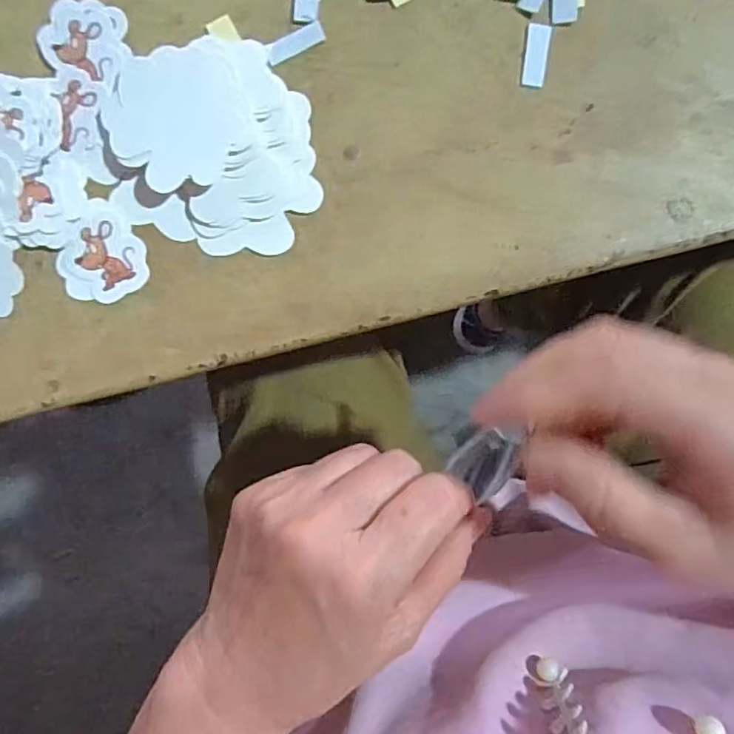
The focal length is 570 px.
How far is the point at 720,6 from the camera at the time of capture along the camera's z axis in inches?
10.15

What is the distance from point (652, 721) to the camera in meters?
0.224

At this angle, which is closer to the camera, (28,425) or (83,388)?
(83,388)

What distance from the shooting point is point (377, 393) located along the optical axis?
40.7 cm

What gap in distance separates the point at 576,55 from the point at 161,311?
0.225 metres

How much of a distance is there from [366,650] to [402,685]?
0.076 metres

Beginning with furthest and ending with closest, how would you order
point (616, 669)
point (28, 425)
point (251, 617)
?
point (28, 425) > point (616, 669) > point (251, 617)

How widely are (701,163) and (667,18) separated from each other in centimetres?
6.7

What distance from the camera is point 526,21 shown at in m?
0.262

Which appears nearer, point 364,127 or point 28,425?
point 364,127

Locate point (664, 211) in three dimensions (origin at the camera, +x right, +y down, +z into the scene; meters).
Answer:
(0.137, -0.072, 0.264)

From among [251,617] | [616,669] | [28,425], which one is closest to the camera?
[251,617]

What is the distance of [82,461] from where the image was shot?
3.424 feet

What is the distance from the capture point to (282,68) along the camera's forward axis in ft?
0.860

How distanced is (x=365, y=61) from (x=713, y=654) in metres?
0.304

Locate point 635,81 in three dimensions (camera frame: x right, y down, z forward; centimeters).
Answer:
(12.3, -13.0, 26.1)

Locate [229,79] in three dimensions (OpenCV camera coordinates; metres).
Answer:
(-0.061, -0.127, 0.253)

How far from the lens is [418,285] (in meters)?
0.264

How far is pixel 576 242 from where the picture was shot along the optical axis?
0.266m

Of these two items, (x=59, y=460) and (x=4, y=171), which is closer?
(x=4, y=171)

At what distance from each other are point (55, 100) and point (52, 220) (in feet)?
0.180

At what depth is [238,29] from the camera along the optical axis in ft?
0.858

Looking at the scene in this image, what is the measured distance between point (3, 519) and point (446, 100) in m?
1.102
